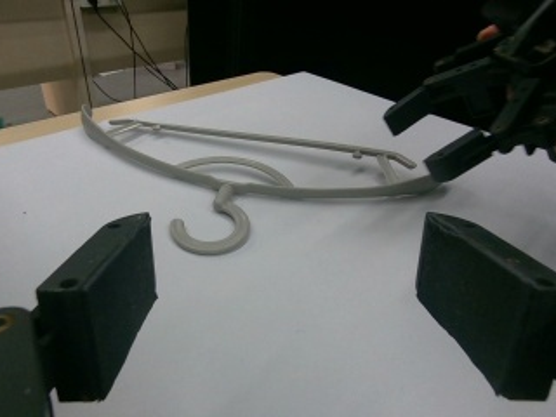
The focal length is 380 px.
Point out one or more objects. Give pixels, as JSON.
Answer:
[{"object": "hanger", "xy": [280, 185]}]

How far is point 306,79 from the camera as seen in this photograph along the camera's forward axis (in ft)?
2.18

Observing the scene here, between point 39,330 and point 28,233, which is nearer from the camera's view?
point 39,330

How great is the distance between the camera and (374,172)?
0.41 m

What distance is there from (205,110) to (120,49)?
4.361 feet

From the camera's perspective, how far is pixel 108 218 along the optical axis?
0.31 metres

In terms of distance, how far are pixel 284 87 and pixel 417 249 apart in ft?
1.28

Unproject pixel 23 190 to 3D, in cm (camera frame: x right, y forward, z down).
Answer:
(-23.1, 32.6, -1.7)

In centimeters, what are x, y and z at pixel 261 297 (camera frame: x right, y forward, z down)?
(-1.2, 25.8, 6.1)

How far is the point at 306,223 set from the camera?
0.33 meters

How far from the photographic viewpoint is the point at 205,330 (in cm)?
23.1

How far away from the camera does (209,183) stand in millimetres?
356

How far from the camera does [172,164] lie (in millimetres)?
387

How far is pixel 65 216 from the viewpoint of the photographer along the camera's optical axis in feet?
0.99

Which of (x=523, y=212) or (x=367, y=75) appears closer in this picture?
(x=523, y=212)

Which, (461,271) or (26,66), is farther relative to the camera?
(26,66)

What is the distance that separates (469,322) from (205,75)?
156.6 cm
